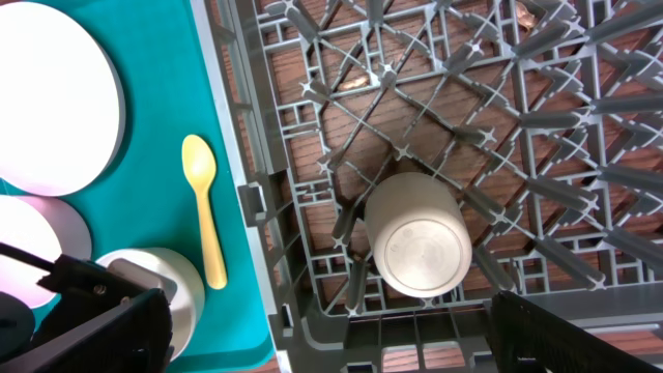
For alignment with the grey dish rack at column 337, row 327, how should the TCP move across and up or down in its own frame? 7 millimeters to the right / 175 millimeters down
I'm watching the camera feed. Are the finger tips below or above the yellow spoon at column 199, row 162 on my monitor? Below
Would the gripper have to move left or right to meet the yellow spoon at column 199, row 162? Left
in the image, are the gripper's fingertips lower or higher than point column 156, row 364 Higher
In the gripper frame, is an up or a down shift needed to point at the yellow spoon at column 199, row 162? Down
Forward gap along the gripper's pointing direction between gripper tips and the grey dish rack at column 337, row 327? Around 153 millimeters
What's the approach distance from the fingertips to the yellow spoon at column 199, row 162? Around 231 millimeters
